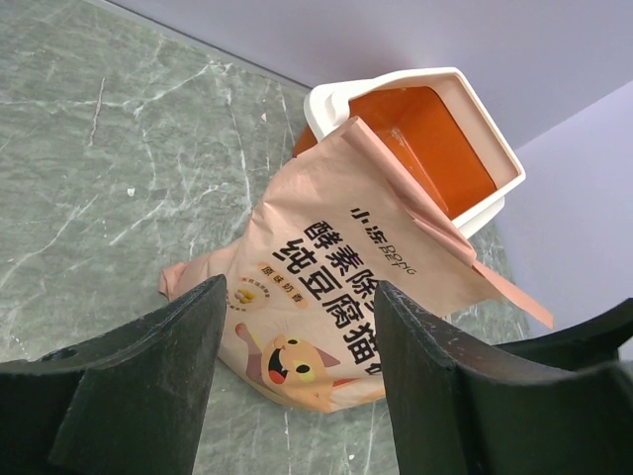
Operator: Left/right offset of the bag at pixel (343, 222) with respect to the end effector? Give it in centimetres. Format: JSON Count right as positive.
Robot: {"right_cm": 2.4}
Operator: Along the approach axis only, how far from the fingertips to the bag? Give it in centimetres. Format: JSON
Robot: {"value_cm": 10.0}
